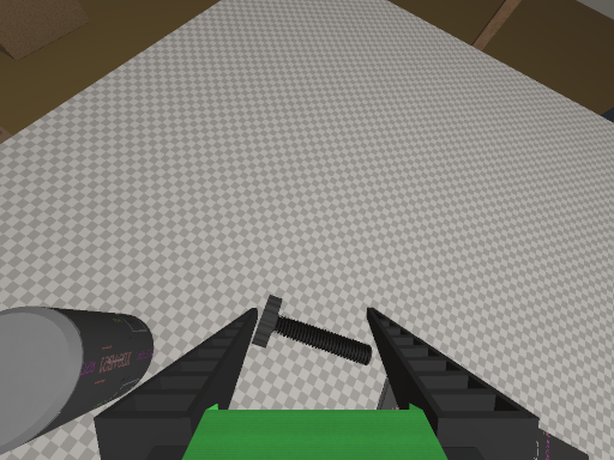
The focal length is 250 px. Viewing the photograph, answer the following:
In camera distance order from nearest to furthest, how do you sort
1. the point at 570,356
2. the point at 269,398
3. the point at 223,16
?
the point at 269,398 < the point at 570,356 < the point at 223,16

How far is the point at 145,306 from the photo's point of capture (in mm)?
252

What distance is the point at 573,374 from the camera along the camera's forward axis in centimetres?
30.0

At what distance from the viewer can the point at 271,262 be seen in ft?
0.948

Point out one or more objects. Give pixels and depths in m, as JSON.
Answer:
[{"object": "bolt", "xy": [307, 334], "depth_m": 0.238}, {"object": "can", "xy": [64, 367], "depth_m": 0.138}]

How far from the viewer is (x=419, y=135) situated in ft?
1.323

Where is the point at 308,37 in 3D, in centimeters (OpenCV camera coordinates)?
(0.3, -34.9, 44.7)

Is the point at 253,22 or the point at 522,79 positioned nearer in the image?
the point at 253,22

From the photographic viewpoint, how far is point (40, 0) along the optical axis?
1.251 m

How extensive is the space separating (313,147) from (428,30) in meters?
0.421

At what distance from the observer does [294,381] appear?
0.249 meters

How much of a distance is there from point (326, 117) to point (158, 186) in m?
0.258

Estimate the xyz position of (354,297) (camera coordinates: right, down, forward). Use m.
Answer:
(0.056, 0.080, 0.290)

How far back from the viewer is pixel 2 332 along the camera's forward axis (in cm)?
13.9

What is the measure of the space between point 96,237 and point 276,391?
250 millimetres

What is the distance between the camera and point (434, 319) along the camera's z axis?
0.296 metres

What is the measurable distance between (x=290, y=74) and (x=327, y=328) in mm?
391

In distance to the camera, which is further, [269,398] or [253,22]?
[253,22]
